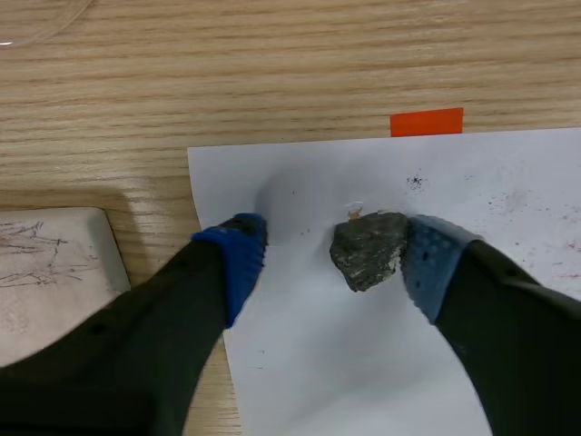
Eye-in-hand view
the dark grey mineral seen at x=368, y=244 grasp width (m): 0.02
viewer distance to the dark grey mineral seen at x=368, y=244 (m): 0.11
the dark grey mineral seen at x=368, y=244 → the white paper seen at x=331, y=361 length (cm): 6
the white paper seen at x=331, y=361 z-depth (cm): 15
